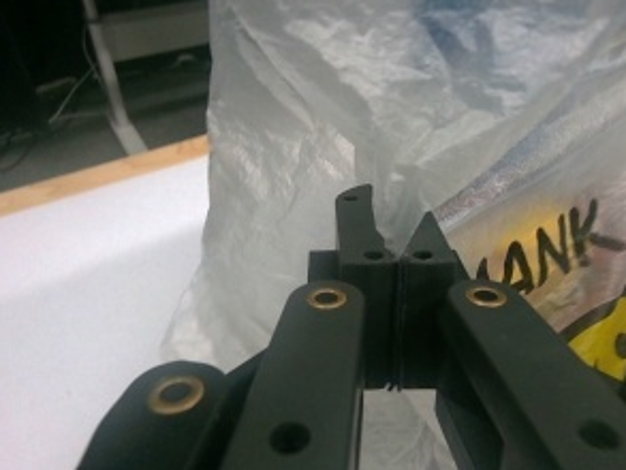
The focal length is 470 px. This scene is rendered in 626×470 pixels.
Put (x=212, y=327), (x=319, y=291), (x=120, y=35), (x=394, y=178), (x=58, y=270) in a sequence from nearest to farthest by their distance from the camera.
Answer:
1. (x=319, y=291)
2. (x=394, y=178)
3. (x=212, y=327)
4. (x=58, y=270)
5. (x=120, y=35)

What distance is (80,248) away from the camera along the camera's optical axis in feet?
1.128

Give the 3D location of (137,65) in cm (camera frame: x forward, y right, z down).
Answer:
(186.1, -68.0, -66.3)

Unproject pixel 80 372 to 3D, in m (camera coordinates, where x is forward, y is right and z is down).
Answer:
(0.271, -0.131, 0.078)

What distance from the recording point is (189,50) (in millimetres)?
1880

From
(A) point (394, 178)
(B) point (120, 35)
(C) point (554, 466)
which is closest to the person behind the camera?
(C) point (554, 466)

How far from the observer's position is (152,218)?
1.216 ft

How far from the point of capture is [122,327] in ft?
0.966

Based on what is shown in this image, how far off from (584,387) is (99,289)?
315 mm

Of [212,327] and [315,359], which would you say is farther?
[212,327]

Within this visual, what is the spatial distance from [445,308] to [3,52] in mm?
1634

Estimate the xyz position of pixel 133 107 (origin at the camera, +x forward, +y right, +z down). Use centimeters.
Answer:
(184.1, -68.8, -49.0)

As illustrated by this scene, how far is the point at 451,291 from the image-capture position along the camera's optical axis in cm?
7.8

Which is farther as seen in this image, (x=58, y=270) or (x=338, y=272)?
(x=58, y=270)

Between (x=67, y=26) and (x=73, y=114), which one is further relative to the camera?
(x=73, y=114)

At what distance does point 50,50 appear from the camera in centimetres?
173.1

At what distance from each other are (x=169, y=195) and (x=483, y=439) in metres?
0.363

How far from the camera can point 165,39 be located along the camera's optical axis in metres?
1.658

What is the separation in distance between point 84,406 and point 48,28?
1.769 m

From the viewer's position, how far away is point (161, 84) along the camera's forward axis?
1918mm

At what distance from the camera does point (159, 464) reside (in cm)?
5.0

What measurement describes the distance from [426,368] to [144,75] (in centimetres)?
204.8
